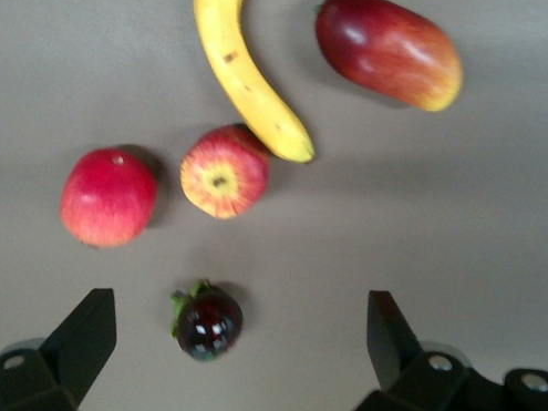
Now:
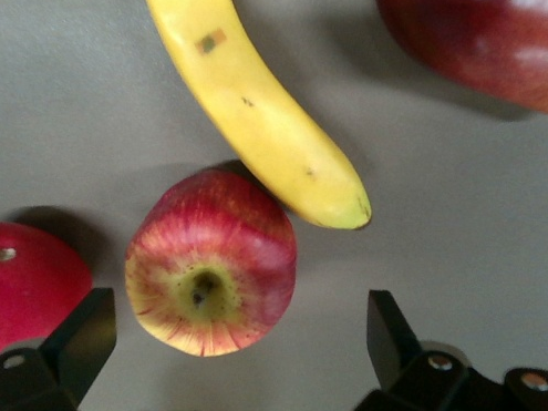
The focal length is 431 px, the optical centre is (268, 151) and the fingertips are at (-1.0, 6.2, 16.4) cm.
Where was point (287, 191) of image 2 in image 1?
[266, 136]
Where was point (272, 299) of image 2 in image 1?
[254, 187]
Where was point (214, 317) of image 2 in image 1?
[223, 194]
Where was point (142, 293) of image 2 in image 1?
[189, 179]
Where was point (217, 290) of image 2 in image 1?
[226, 181]
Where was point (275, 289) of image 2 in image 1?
[255, 181]
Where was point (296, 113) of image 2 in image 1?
[273, 96]
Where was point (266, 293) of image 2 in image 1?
[251, 182]
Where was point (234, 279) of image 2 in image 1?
[235, 174]
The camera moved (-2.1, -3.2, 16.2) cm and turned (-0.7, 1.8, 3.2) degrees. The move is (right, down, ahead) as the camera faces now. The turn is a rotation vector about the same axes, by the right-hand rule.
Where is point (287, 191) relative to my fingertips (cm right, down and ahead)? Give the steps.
Match in image 1: (266, 136)
Lens distortion: small
With the camera's turn undone = (266, 136) rotated by (0.7, -1.8, -3.2) degrees = (251, 131)
Parallax in y = 131 - 191 = -60 px
Pixels from centre = 131 - 151 = -20 px
Depth = (focal length * move down - pixels from centre * move ahead) / parallax = (431 * (-3.2) - (-20) * 16.2) / (-60) = (-1379.2 - (-324)) / (-60) = -1055.2 / (-60) = 17.6 cm
Right of the camera = (x - centre x) * depth / focal length = (287 - 268) * 17.6 / 431 = 0.8 cm
Down from the camera = (y - centre y) * depth / focal length = (191 - 151) * 17.6 / 431 = 1.6 cm
Offset = (right, down, depth) - fingertips = (0.8, 1.6, 17.6) - (-1.0, 6.2, 16.4) = (1.8, -4.6, 1.2) cm
Between the fingers? no
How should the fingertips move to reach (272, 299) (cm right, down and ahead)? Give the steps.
Match in image 1: (254, 187)
Lens distortion: small
With the camera's turn undone = (254, 187) rotated by (0.7, -1.8, -3.2) degrees = (242, 183)
Parallax in y = 183 - 299 = -116 px
Pixels from centre = 183 - 151 = 32 px
Depth = (focal length * move down - pixels from centre * move ahead) / parallax = (431 * (-3.2) - 32 * 16.2) / (-116) = (-1379.2 - 518.4) / (-116) = -1897.6 / (-116) = 16.4 cm
Right of the camera = (x - centre x) * depth / focal length = (272 - 268) * 16.4 / 431 = 0.2 cm
Down from the camera = (y - centre y) * depth / focal length = (299 - 151) * 16.4 / 431 = 5.6 cm
Offset = (right, down, depth) - fingertips = (0.2, 5.6, 16.4) - (-1.0, 6.2, 16.4) = (1.2, -0.6, 0.0) cm
Between the fingers? yes
